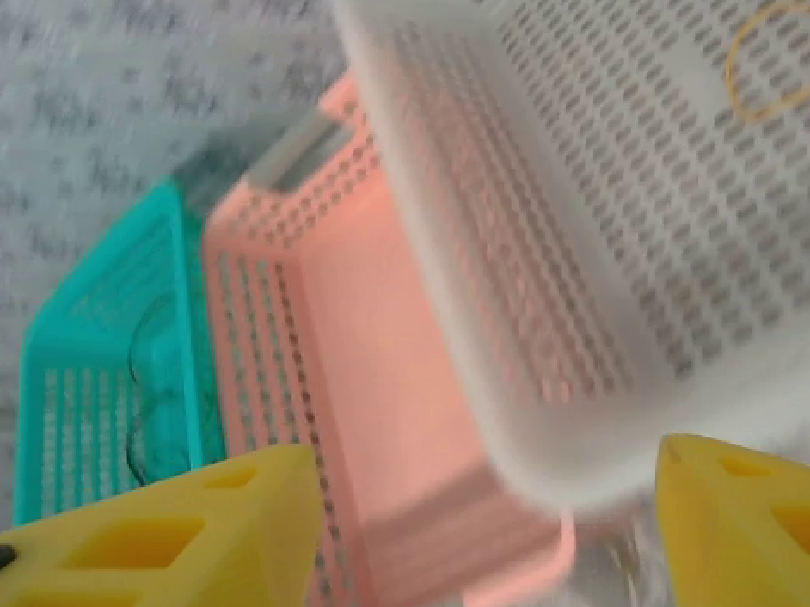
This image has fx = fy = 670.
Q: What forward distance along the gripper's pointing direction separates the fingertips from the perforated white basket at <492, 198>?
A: 24.7 cm
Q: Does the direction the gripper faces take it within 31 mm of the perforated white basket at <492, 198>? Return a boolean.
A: false
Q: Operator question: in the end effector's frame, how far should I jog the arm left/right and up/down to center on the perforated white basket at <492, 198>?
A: 0.7 cm right / 6.7 cm down
